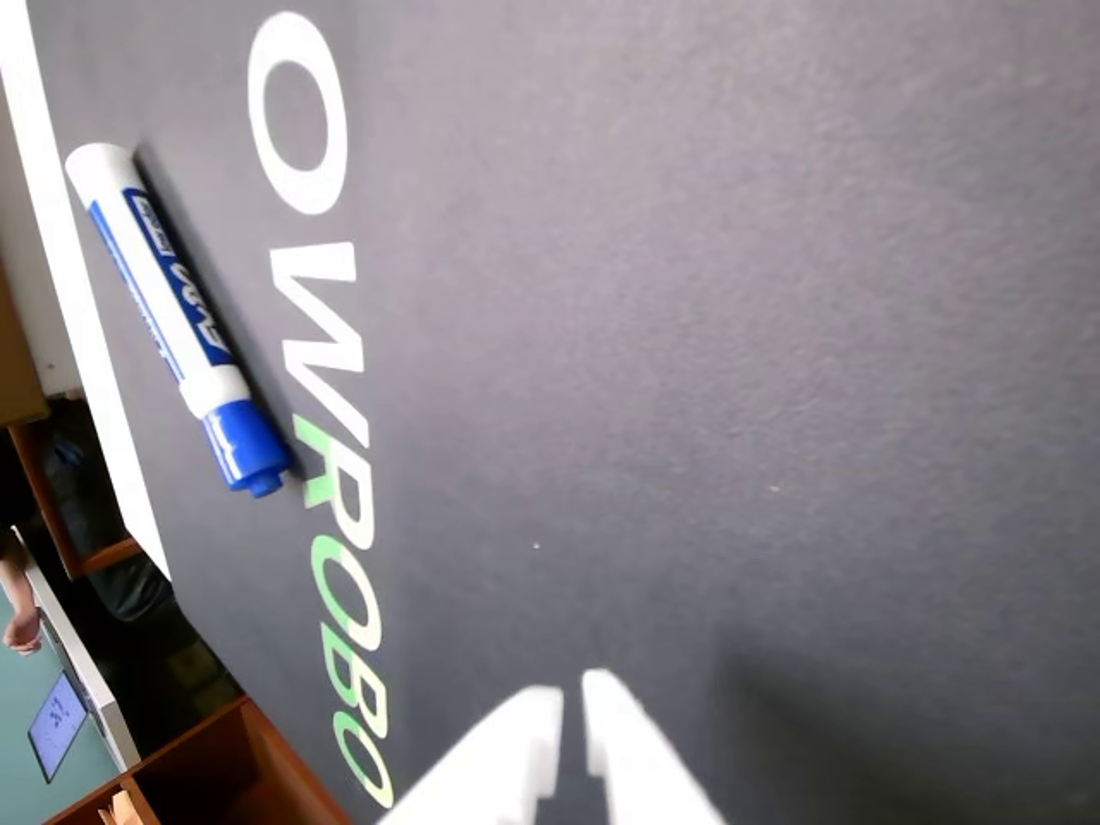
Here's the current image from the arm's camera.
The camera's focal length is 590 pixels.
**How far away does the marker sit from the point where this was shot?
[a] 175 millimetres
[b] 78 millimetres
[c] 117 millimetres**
a

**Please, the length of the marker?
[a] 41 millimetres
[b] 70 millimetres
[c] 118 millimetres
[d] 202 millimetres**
c

